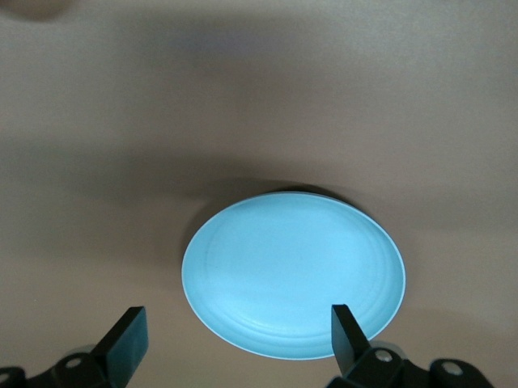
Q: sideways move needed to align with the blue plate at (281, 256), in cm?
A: Right: 3.1 cm
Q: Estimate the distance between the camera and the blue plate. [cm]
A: About 29.3 cm
